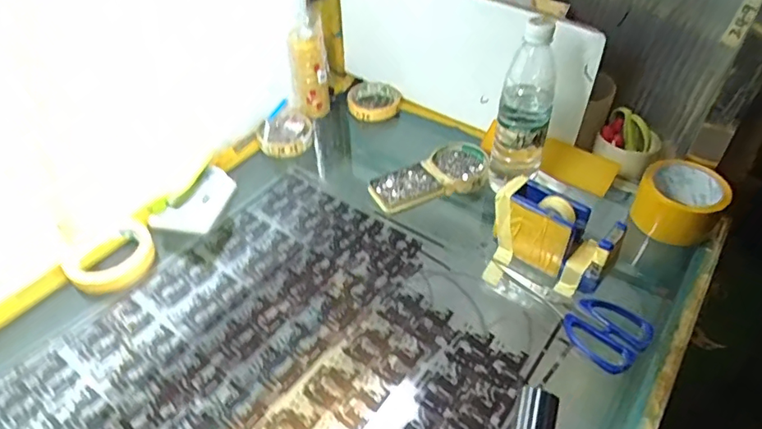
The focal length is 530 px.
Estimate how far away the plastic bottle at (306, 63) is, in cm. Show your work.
Edge pixels: (306, 9), (318, 118)
True size ≈ 17.0 cm
Apparent size = sqrt((318 - 306)^2 + (118 - 9)^2) = 110 px
Depth = focal length * true size / apparent size = 530 * 17.0 / 110 = 81.9 cm
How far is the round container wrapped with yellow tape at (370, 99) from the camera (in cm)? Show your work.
Edge pixels: (346, 101), (401, 101)
True size ≈ 8.9 cm
Apparent size = 401 - 346 = 55 px
Depth = focal length * true size / apparent size = 530 * 8.9 / 55 = 85.8 cm
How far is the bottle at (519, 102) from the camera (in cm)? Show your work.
Edge pixels: (539, 15), (510, 179)
True size ≈ 20.1 cm
Apparent size = sqrt((539 - 510)^2 + (179 - 15)^2) = 167 px
Depth = focal length * true size / apparent size = 530 * 20.1 / 167 = 63.8 cm
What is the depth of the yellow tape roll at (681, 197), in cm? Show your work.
Edge pixels: (638, 185), (720, 218)
True size ≈ 10.9 cm
Apparent size = sqrt((720 - 638)^2 + (218 - 185)^2) = 88 px
Depth = focal length * true size / apparent size = 530 * 10.9 / 88 = 65.6 cm
